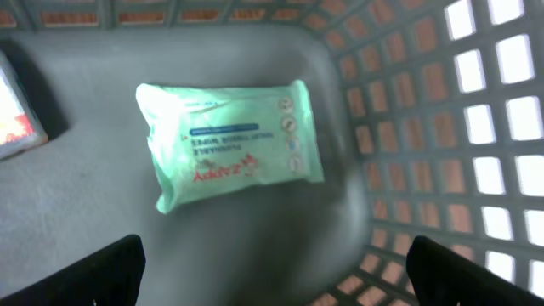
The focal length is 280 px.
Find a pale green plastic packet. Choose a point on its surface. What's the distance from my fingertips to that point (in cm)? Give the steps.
Where the fingertips would meet: at (271, 250), depth ≈ 9.5 cm
Pale green plastic packet: at (231, 139), depth ≈ 18.7 cm
Forward = object depth - fingertip depth = 18.7 - 9.5 = 9.2 cm
Right of the fingertips ≈ -2.8 cm
Down from the fingertips ≈ -4.3 cm
Distance = sqrt(forward^2 + right^2 + down^2) = sqrt(9.2^2 + (-2.8)^2 + (-4.3)^2) = 10.5 cm
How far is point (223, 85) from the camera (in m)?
0.209
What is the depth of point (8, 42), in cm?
14.3
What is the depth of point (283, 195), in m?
0.230
